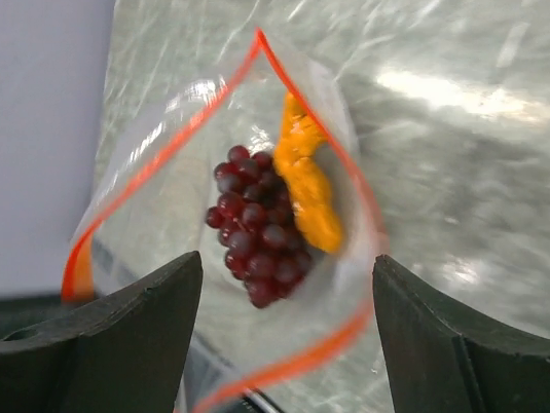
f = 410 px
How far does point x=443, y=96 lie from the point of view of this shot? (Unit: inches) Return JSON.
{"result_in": 11.2}
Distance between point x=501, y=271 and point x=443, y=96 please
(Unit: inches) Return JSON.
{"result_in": 5.1}
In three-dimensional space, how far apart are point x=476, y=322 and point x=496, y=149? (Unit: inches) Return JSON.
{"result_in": 8.7}
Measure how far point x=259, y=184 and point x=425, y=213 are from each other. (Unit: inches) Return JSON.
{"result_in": 5.5}
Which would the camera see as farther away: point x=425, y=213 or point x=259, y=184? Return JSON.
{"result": "point x=259, y=184"}
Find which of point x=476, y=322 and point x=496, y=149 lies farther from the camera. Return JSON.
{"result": "point x=496, y=149"}
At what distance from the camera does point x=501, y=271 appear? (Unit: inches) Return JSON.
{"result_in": 10.5}
